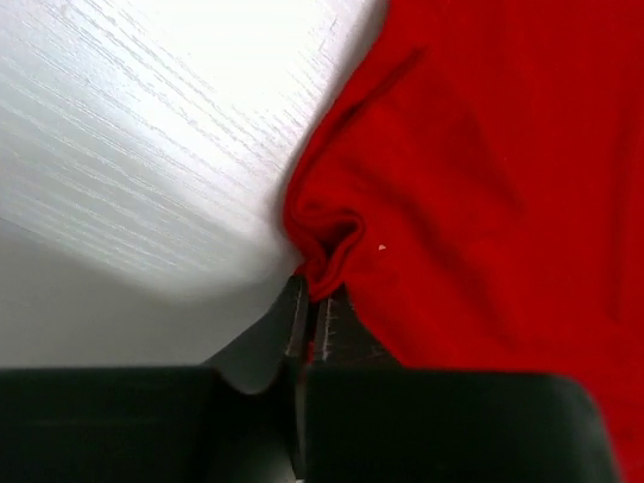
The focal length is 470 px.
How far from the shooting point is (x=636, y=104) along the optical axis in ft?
0.651

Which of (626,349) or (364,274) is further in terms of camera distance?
(626,349)

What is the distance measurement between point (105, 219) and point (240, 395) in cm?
9.0

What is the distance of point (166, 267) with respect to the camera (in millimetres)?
129

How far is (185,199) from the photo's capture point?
12.7 cm

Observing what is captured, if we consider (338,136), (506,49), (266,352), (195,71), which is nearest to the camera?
(266,352)

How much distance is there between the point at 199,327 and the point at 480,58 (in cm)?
12.9

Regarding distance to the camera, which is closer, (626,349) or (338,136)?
(338,136)

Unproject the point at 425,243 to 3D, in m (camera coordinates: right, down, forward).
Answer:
(0.036, 0.001, 0.162)

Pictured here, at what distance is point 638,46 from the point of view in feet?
0.632

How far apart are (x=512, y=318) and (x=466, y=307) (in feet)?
0.072

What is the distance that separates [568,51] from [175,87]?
15.2 centimetres

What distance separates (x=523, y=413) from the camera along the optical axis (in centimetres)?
3.2

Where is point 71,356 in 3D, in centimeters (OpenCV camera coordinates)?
(-6.5, 3.0, 12.3)

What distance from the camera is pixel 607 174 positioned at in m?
0.202

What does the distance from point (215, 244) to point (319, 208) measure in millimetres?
32

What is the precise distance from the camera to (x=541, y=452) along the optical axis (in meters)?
0.031

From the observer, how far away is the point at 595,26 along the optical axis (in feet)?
0.598

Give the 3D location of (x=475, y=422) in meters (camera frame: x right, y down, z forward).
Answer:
(0.011, 0.013, 0.032)

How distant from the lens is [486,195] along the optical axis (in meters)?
0.170

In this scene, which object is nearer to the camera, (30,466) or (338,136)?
(30,466)

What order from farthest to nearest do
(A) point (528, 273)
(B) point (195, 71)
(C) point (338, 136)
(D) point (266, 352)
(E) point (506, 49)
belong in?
(A) point (528, 273) > (E) point (506, 49) > (C) point (338, 136) > (B) point (195, 71) > (D) point (266, 352)

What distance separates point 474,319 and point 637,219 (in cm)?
10.4
